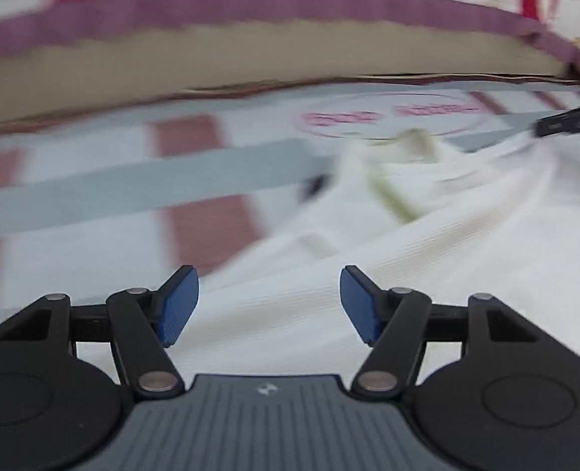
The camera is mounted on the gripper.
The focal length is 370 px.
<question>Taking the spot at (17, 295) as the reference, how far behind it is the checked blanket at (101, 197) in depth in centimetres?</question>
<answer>7.3 cm</answer>
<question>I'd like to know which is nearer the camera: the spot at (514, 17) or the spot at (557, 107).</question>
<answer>the spot at (514, 17)</answer>
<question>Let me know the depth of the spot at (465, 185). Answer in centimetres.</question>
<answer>30.0 cm</answer>
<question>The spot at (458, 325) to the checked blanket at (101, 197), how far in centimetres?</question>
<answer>28.4 cm</answer>
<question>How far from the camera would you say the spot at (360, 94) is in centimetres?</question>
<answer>44.1 cm</answer>
